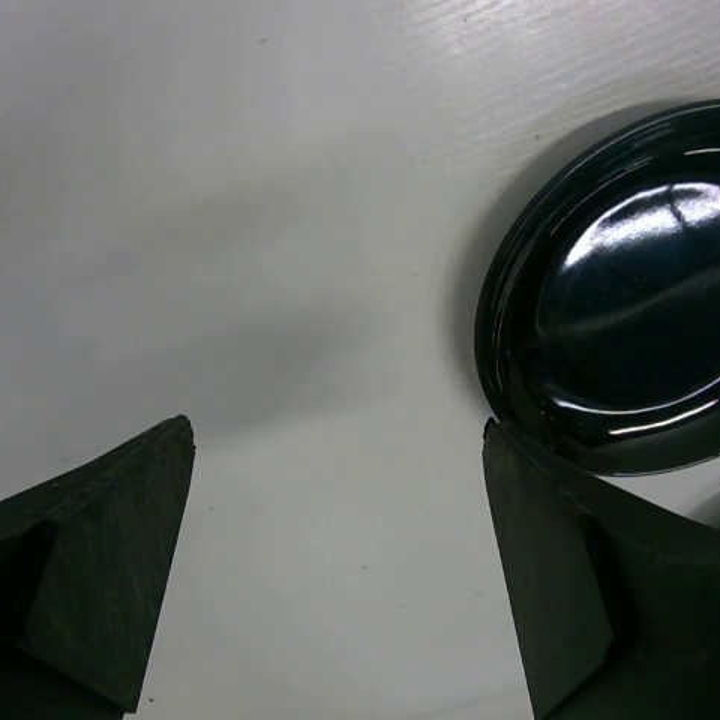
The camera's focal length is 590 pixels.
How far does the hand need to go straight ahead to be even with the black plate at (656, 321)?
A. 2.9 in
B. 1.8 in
A. 2.9 in
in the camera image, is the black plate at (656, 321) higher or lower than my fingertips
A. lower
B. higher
B. higher
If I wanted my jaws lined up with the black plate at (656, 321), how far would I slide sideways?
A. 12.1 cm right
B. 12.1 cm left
A. 12.1 cm right
